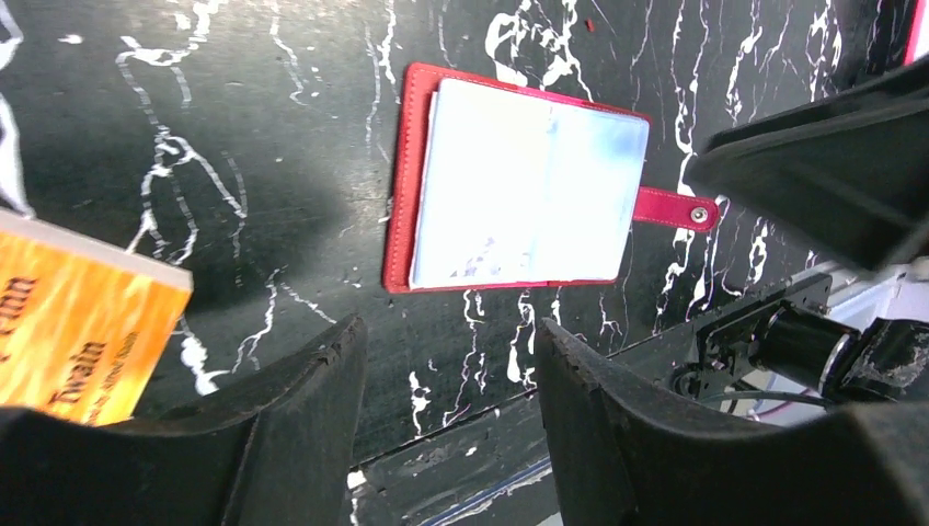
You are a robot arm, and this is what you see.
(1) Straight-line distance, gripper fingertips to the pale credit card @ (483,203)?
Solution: 9.5 centimeters.
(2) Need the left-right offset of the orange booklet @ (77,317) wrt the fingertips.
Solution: 12.0 centimeters left.
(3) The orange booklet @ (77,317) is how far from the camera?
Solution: 15.1 centimeters.
